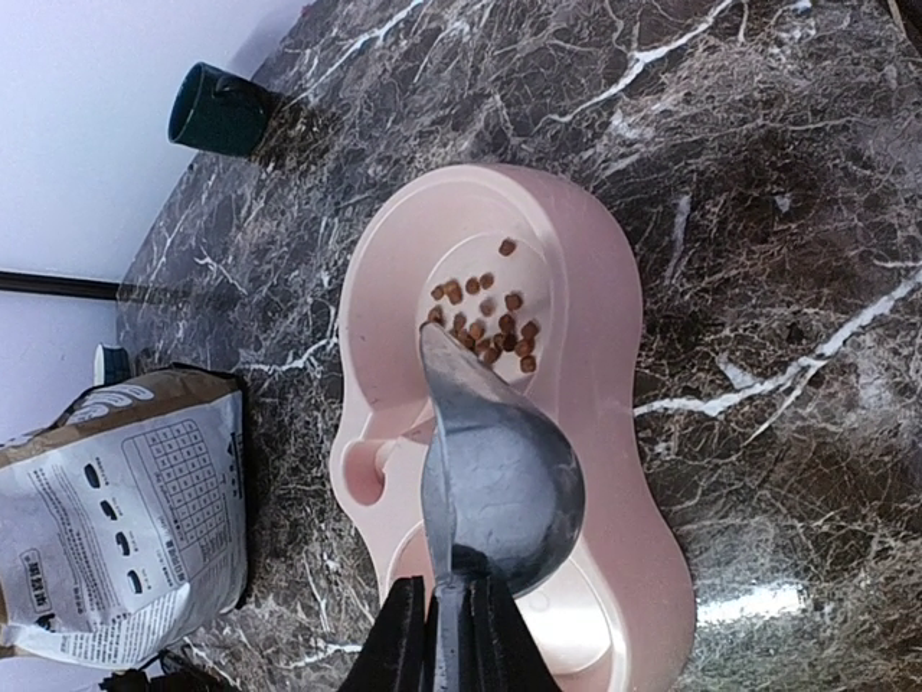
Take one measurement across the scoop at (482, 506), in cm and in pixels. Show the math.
Physical span ≈ 3.6 cm
Edges: (422, 507), (584, 506)
Apparent span = √((584 - 422)² + (507 - 506)²) = 162 px
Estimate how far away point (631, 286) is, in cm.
20.7
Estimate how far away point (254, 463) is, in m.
0.42
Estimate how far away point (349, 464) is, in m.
0.26
